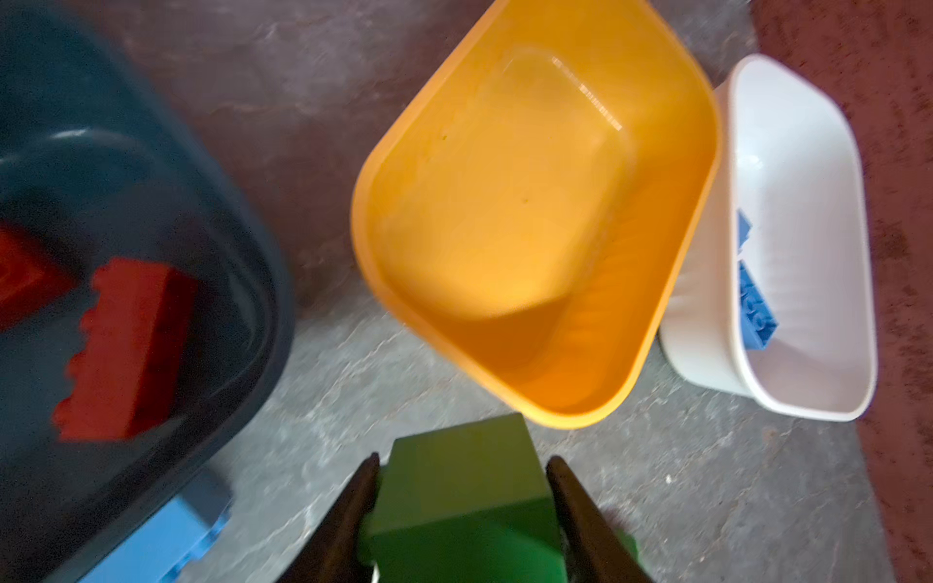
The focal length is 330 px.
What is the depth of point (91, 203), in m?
0.150
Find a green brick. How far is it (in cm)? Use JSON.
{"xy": [461, 523], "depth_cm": 6.1}
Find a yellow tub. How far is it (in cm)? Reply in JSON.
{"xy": [532, 183], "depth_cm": 23.7}
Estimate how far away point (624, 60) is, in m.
0.234
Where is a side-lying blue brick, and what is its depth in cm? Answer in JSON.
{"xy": [759, 324], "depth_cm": 27.5}
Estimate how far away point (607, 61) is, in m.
0.239
